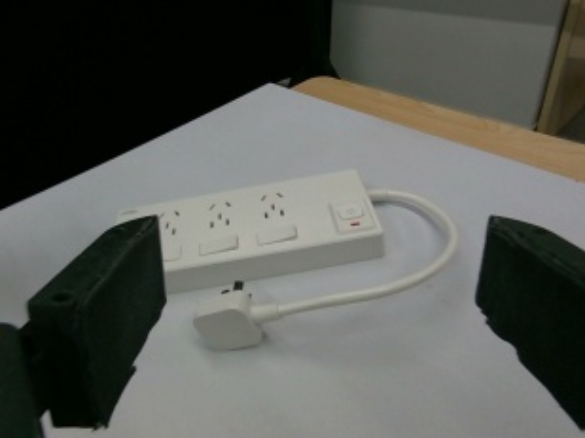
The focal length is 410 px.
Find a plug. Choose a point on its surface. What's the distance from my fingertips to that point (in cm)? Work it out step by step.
Where the fingertips would meet: at (315, 234), depth ≈ 11.2 cm
Plug: at (226, 321), depth ≈ 24.7 cm
Forward = object depth − fingertip depth = 24.7 − 11.2 = 13.5 cm
Right of the fingertips ≈ -4.3 cm
Down from the fingertips ≈ 6.0 cm
Total distance = √(forward² + right² + down²) = √(13.5² + (-4.3)² + 6.0²) = 15.4 cm
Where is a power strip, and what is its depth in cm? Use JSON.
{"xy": [296, 224], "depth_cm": 31.3}
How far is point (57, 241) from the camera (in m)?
0.382
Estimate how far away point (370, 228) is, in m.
0.296
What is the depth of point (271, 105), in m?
0.539
